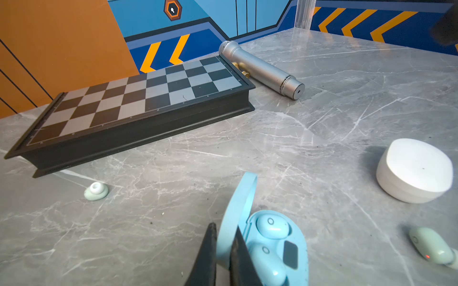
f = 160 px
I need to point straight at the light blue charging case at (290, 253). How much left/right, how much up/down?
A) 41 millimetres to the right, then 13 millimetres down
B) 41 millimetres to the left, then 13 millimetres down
A)
